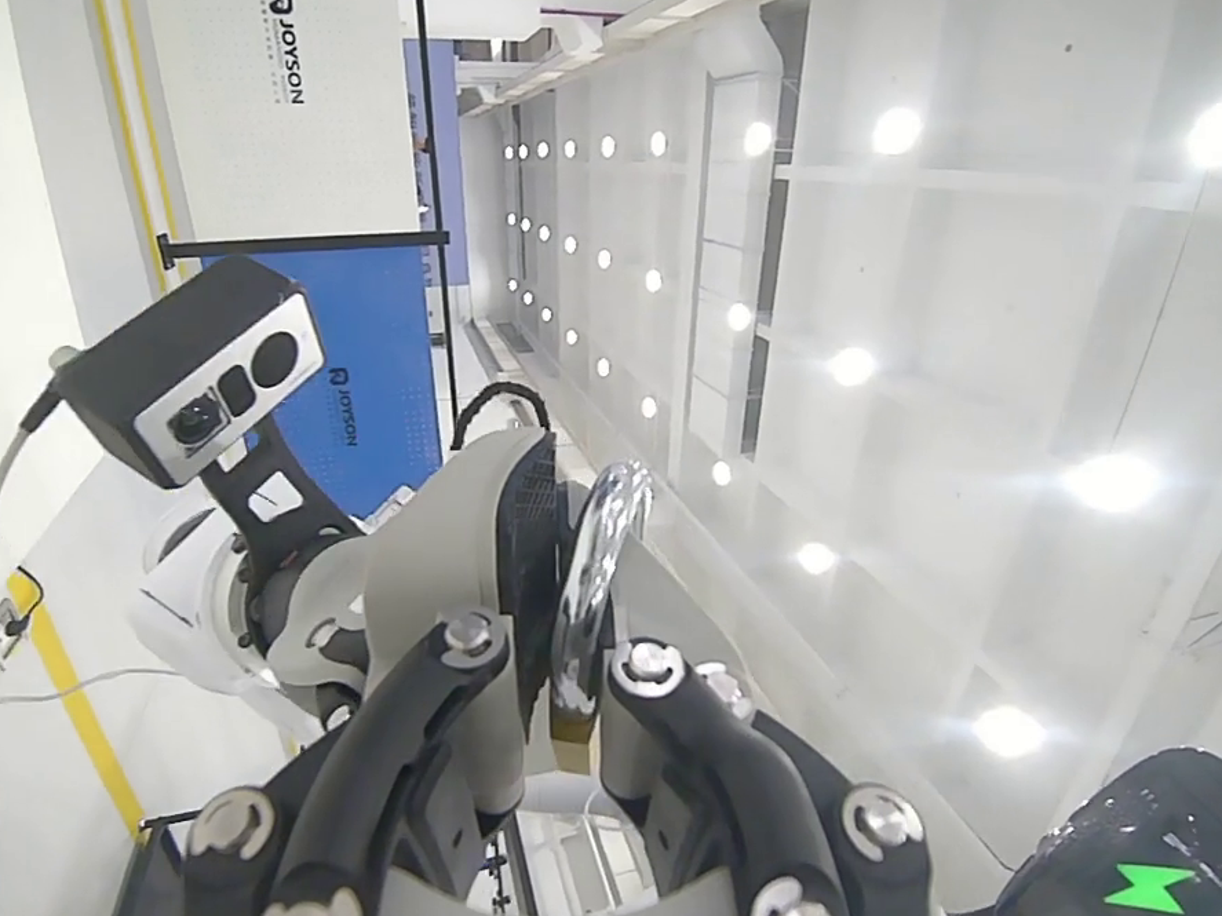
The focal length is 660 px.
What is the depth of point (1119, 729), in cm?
388.2
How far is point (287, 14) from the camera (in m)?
2.321
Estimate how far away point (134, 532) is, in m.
2.176
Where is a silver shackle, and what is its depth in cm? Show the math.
Pixel: (605, 546)
Endpoints: (560, 707), (628, 462)
Apparent span = sqrt((628 - 560)^2 + (707 - 462)^2) = 254 px
Actual span ≈ 4.7 cm
Distance = focal length * actual span / apparent span = 660 * 4.7 / 254 = 12.2 cm
